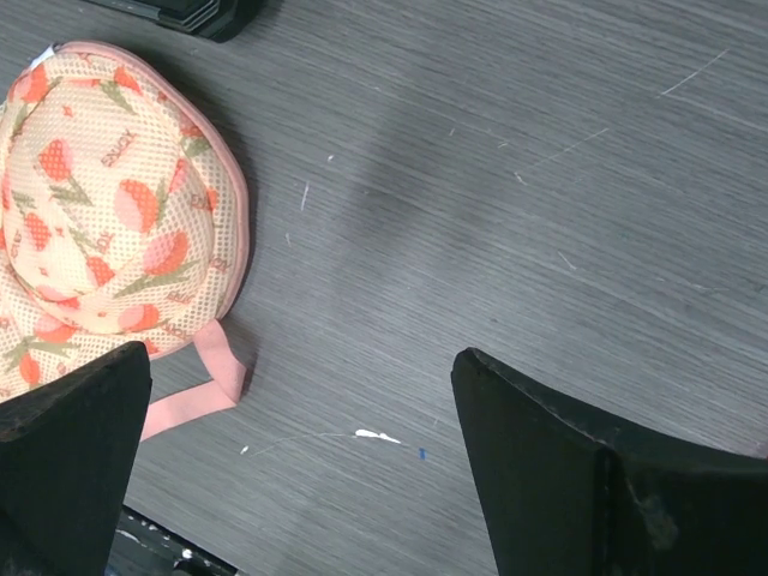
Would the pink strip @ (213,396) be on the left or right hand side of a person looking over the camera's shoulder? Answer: Left.
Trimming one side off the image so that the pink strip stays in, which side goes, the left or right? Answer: Right.
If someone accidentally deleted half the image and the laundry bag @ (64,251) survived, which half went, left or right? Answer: Right.
